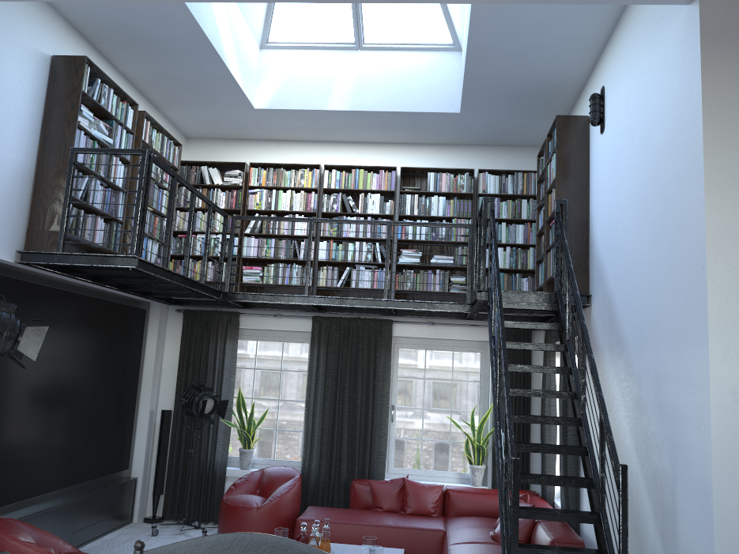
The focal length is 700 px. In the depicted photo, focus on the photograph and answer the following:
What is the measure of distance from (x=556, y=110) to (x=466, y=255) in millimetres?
1754

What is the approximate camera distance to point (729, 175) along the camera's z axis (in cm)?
348

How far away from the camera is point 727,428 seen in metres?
3.32

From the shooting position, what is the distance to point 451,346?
8163 millimetres

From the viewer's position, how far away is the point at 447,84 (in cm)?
741

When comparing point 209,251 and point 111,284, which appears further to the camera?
point 209,251

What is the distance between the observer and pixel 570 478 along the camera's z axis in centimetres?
441

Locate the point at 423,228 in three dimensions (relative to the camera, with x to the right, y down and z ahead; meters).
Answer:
(0.62, -0.56, 8.01)

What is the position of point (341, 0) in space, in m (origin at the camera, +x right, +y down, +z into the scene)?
(-0.16, -1.57, 3.92)

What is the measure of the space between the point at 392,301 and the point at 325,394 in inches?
58.5

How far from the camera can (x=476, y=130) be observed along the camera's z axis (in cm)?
784

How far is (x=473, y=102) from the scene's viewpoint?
23.1ft

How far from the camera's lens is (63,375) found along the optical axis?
6322mm

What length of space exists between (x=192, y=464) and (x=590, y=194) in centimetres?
484

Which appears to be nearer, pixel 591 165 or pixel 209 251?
pixel 591 165

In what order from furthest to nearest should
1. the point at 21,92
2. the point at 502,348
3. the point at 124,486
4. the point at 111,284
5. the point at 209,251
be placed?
the point at 209,251 > the point at 124,486 > the point at 111,284 > the point at 21,92 > the point at 502,348

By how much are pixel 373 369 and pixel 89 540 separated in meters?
3.31

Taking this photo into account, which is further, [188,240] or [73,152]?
[188,240]

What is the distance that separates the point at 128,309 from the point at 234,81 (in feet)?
8.90

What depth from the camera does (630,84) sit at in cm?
491

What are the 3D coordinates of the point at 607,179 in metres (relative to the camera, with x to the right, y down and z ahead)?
(1.88, -0.77, 5.51)

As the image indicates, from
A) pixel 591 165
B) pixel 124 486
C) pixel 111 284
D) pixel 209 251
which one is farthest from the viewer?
pixel 209 251

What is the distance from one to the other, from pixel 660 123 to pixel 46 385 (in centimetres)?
523
